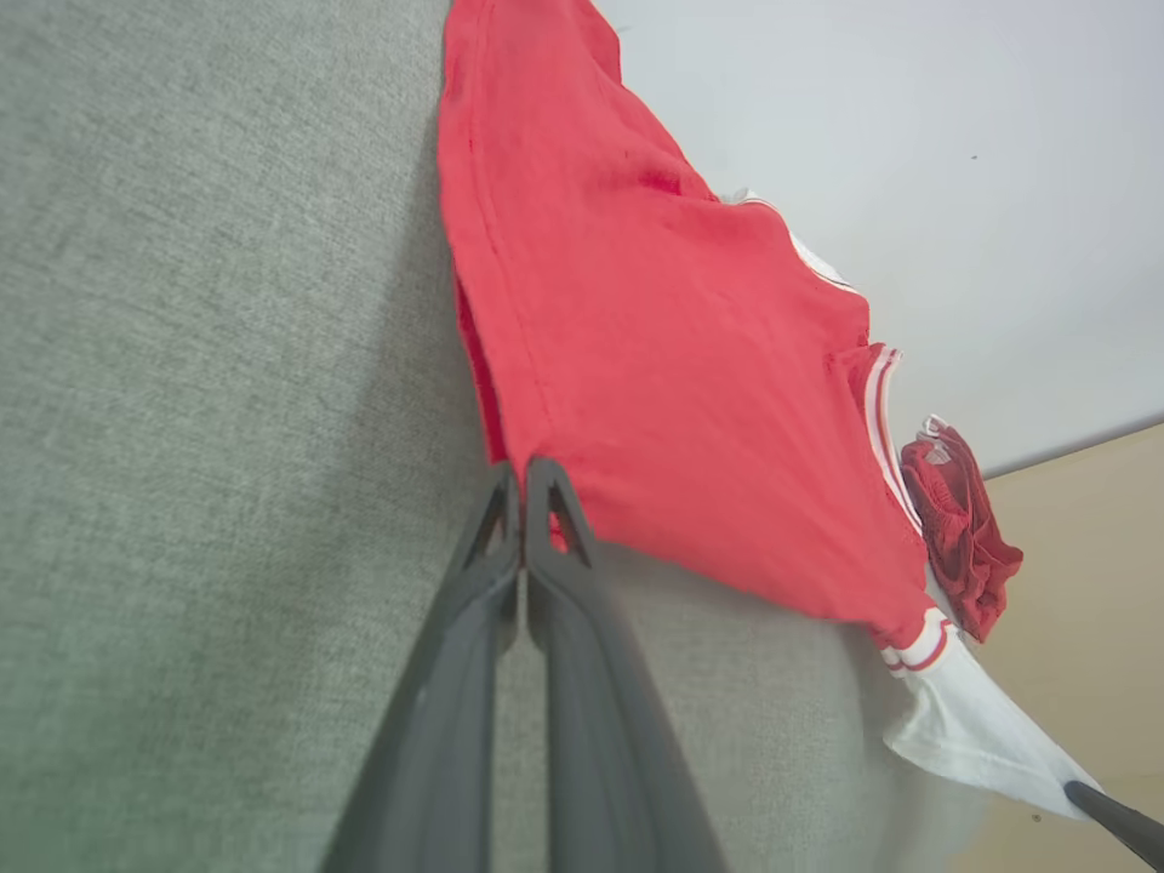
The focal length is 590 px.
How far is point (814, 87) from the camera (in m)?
0.56
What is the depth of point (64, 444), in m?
0.10
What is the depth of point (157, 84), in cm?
12.6
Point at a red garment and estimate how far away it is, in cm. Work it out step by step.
Location: (975, 561)
Edges: (916, 440), (1002, 611)
Apparent size = √((1002 − 916)² + (611 − 440)²) = 191 px
True size ≈ 16.4 cm
Depth = focal length × true size ÷ apparent size = 590 × 16.4 ÷ 191 = 50.7 cm
